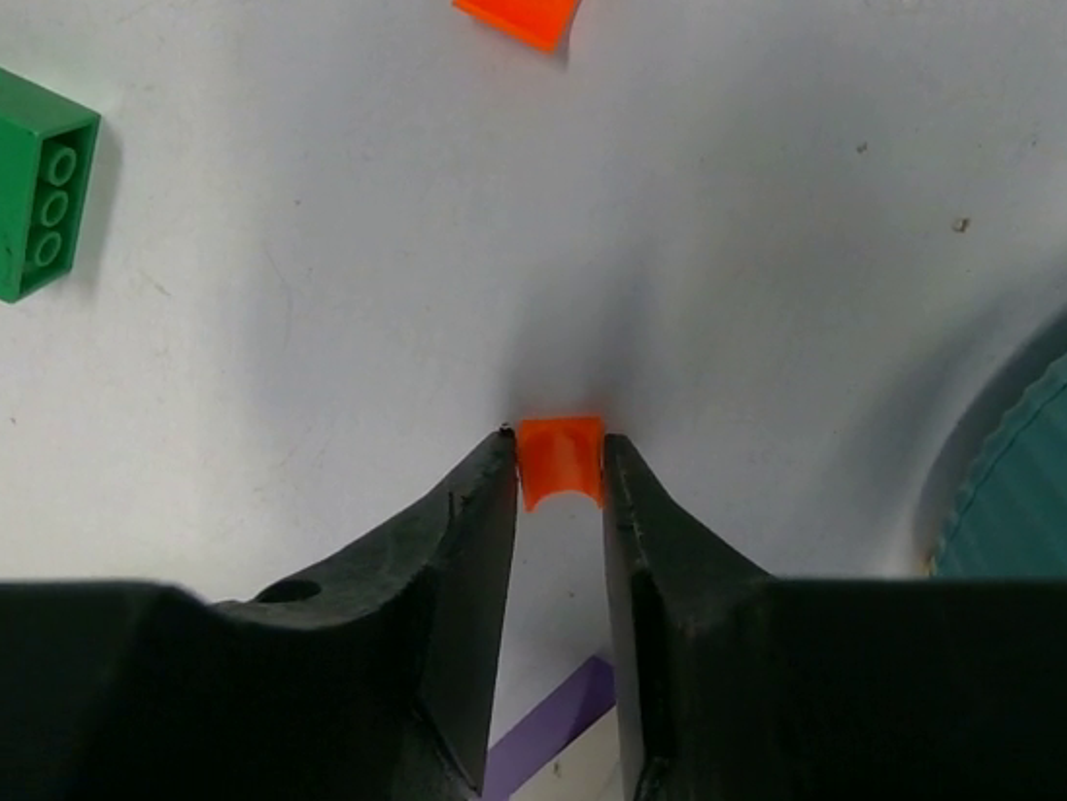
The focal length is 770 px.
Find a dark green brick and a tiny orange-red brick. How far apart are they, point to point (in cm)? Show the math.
Dark green brick: at (26, 183), depth: about 11.6 cm
Tiny orange-red brick: at (564, 467), depth: about 15.1 cm
Offset across the image: about 9.5 cm
Depth offset = 15.1 - 11.6 = 3.5 cm
Total distance = sqrt(offset across the image^2 + depth offset^2) = sqrt(9.5^2 + 3.5^2) = 10.1 cm
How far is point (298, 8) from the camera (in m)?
0.117
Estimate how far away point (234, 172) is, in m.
0.130
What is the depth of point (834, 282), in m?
0.135
